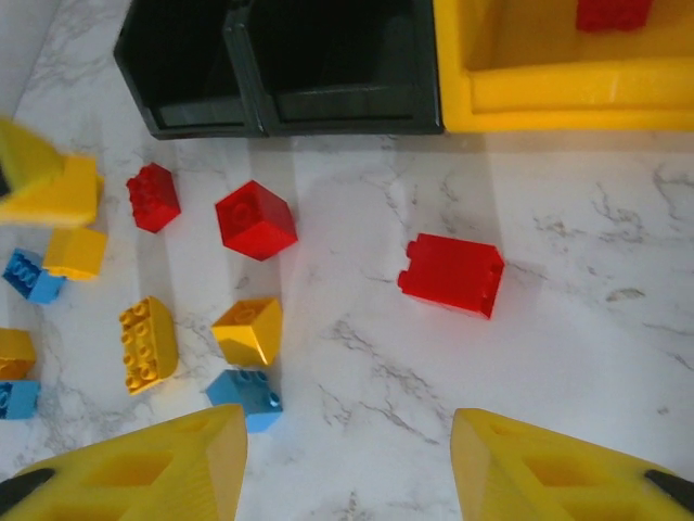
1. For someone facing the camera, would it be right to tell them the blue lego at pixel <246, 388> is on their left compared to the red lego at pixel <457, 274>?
no
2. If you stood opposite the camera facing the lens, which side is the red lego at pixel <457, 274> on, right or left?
left
